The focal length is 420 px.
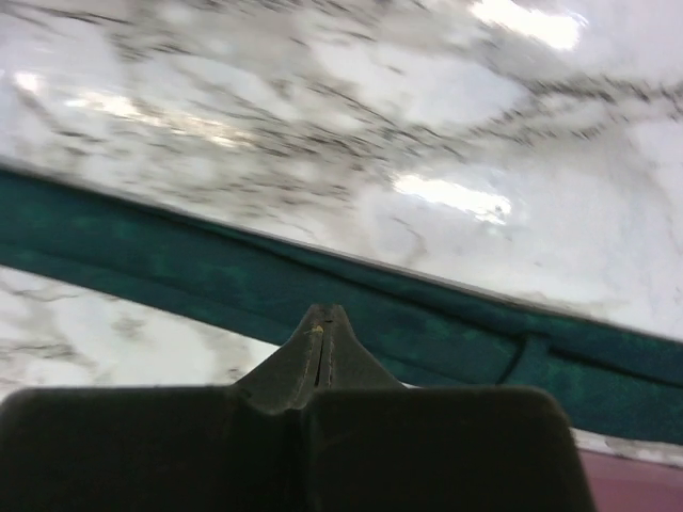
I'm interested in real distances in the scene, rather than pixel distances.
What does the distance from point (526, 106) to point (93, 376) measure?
0.249 m

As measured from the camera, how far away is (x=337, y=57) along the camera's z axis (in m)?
0.144

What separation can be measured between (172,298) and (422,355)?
0.406 ft

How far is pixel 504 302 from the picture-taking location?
0.203 meters

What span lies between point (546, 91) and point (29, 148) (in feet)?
0.642

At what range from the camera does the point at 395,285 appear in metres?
0.195

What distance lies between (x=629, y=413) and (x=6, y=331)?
338 millimetres

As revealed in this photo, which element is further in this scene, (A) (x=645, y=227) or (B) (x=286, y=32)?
(A) (x=645, y=227)

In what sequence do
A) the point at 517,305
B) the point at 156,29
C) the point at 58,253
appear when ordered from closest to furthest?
the point at 156,29 < the point at 58,253 < the point at 517,305

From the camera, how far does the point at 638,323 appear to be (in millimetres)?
212

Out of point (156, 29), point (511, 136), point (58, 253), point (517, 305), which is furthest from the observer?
point (517, 305)

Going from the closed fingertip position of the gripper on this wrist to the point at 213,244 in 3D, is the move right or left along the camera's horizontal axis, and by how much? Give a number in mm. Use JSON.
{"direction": "left", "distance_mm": 50}

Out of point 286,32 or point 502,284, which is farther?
point 502,284

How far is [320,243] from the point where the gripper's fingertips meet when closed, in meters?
0.044

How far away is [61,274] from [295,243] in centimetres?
10.9

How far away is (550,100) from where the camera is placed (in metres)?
0.153

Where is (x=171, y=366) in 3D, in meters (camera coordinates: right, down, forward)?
(-0.093, 0.058, 0.224)

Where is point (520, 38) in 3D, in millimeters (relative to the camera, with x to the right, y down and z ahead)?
(60, -75, 142)

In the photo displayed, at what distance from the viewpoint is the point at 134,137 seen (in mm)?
158

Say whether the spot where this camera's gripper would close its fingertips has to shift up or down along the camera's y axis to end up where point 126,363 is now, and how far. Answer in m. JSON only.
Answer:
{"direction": "down", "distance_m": 0.036}

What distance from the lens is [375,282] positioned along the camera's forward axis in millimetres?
194

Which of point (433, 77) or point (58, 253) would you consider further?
point (58, 253)

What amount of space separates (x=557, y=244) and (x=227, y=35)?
0.518ft

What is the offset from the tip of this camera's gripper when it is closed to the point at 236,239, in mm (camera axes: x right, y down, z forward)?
(-41, -28, 33)

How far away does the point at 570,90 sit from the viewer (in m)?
0.151

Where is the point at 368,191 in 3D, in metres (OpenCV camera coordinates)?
(0.010, -0.027, 0.171)

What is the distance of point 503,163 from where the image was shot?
0.165m
